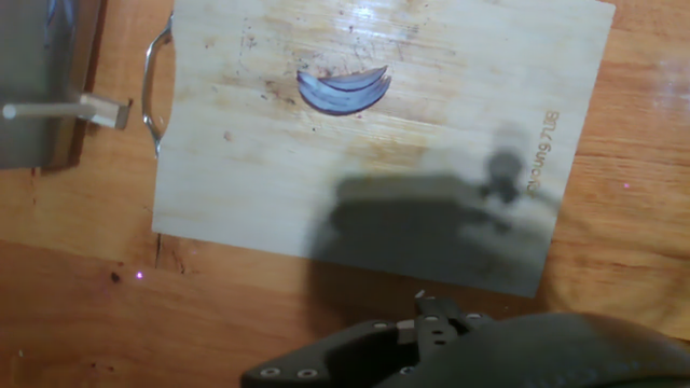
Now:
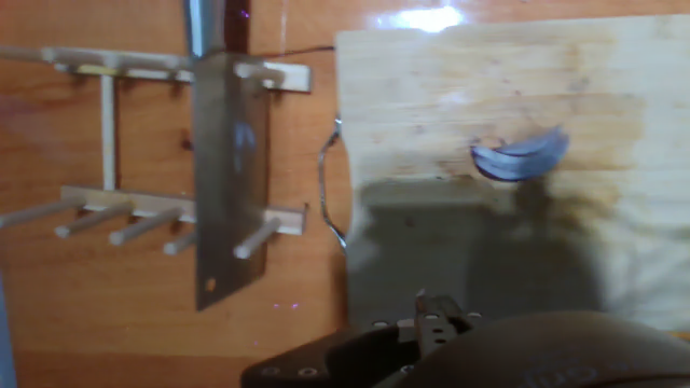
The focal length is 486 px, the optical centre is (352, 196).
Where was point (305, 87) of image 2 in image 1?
out of view
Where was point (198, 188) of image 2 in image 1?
out of view
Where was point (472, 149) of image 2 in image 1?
[299, 74]
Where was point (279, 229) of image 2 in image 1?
[93, 117]
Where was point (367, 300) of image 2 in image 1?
[174, 208]
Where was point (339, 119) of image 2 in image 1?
[172, 14]
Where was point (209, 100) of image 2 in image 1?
out of view
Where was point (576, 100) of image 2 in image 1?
[402, 46]
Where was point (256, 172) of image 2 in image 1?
[73, 50]
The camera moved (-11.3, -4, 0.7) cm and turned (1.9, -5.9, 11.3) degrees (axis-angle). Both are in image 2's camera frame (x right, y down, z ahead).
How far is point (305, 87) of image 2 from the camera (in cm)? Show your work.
In image 1: out of view, so can't triangulate
Depth by eye ≈ 38.8 cm
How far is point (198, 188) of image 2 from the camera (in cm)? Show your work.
In image 1: out of view, so can't triangulate
Depth by eye ≈ 32.5 cm
